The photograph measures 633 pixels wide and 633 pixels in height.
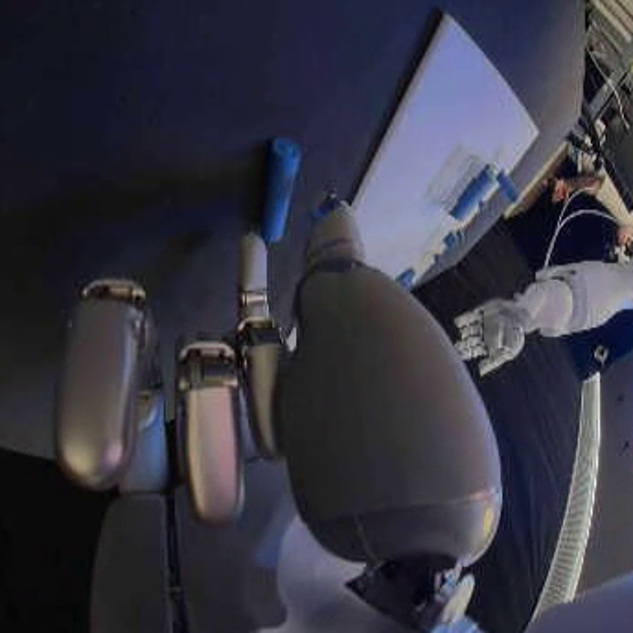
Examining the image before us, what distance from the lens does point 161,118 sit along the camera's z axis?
0.232 feet

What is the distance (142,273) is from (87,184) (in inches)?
2.31

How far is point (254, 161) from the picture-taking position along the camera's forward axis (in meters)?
0.112

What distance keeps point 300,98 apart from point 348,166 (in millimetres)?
61

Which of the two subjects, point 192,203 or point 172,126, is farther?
point 192,203

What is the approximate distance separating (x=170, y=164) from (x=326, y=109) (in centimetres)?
8.0

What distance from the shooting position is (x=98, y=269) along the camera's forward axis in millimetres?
99

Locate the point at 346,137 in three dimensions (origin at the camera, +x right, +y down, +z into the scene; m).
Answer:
(0.019, -0.085, 0.131)

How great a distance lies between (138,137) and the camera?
0.070 meters

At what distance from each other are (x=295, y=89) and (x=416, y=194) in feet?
0.558

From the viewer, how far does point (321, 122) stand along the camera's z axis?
0.375 ft

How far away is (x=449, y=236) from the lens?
386 millimetres

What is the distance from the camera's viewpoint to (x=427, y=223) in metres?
0.302

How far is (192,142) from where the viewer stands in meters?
0.086

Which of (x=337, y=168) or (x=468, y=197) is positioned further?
(x=468, y=197)

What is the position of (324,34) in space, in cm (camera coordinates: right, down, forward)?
(0.5, -9.5, 7.7)

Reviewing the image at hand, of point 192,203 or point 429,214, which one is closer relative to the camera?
point 192,203
